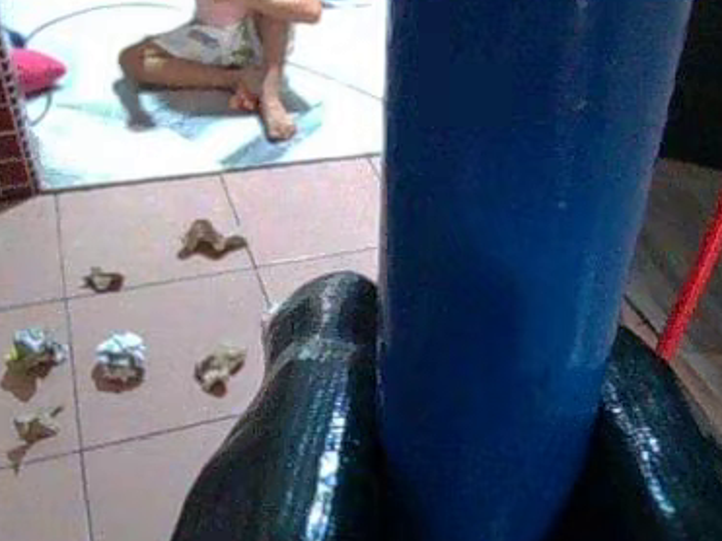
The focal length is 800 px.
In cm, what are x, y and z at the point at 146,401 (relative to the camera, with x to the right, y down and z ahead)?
(-26.9, 16.6, 98.8)

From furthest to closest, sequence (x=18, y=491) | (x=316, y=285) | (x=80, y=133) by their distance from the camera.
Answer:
(x=80, y=133), (x=18, y=491), (x=316, y=285)

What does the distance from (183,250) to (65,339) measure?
0.750 feet

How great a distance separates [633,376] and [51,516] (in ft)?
3.034

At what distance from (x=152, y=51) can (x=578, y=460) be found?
1.579 m

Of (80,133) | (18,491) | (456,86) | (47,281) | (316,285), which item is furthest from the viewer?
(80,133)

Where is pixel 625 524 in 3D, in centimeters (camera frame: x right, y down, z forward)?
(2.0, 1.9, 5.8)

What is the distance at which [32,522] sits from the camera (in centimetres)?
86.7

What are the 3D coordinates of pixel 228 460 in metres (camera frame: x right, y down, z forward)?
(-0.011, 0.015, 0.063)

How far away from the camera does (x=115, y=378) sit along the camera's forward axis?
3.315 feet

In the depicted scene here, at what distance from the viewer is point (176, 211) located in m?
1.259

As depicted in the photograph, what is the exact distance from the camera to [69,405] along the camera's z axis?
976mm

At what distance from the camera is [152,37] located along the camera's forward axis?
153.6cm

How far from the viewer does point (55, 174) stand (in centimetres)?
129.3

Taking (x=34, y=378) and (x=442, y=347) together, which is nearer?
(x=442, y=347)

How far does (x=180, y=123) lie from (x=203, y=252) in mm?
356

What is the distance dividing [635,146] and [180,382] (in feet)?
3.296

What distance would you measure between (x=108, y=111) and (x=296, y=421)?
147.9cm

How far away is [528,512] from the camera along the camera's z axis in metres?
0.064

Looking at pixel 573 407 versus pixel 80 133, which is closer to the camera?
pixel 573 407

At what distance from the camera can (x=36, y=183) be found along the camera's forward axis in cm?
125.5

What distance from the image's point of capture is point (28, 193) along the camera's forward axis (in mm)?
1257

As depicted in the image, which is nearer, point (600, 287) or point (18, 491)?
point (600, 287)
